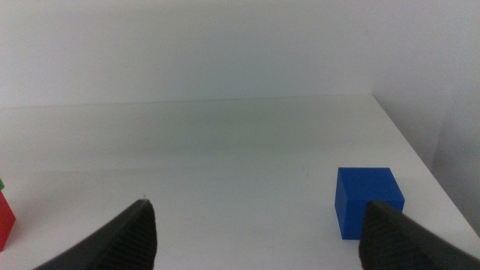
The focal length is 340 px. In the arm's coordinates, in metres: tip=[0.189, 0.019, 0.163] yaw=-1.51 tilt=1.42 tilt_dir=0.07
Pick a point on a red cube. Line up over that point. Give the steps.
Red cube: pixel (4, 222)
Spot straight below the gripper: below the picture
Gap right in the picture ≈ -0.260 m
Gap up in the picture ≈ 0.176 m
Picture right, in the arm's axes = (cos(yaw), sin(yaw)) = (cos(-1.51), sin(-1.51)) = (0.061, -0.998)
Picture up, in the arm's axes = (-sin(yaw), cos(yaw)) = (0.998, 0.061)
Move = gap right * picture right + gap up * picture up = -0.260 * (0.061, -0.998) + 0.176 * (0.998, 0.061) = (0.160, 0.270) m
Goal = tip + move = (0.189, 0.019) + (0.160, 0.270) = (0.349, 0.289) m
Distance to move = sqrt(0.160^2 + 0.270^2) = 0.314 m
Lined up before moving (within 0.02 m)? 0.314 >= 0.02, so no
